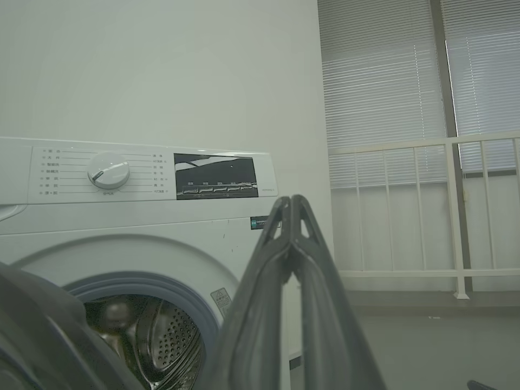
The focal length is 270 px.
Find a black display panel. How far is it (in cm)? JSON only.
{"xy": [215, 176], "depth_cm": 49.4}
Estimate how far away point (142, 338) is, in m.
0.739
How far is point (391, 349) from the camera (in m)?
1.217
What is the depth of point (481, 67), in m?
1.365
